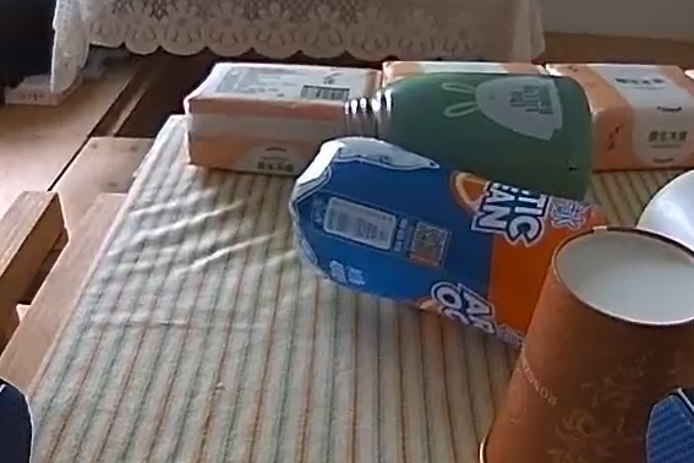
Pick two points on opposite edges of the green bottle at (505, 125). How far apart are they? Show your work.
Physical size ≈ 12.1 cm
Edge pixels: (353, 100), (591, 140)
Size in the image = sqrt((591 - 353)^2 + (140 - 100)^2) = 241 px
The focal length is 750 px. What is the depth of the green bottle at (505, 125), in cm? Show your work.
Depth = focal length * physical size / size in the image = 750 * 12.1 / 241 = 37.7 cm
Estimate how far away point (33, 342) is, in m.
0.318
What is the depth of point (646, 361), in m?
0.188
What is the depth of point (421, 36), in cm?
110.6
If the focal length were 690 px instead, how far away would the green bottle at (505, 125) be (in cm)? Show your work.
Depth = focal length * physical size / size in the image = 690 * 12.1 / 241 = 34.6 cm
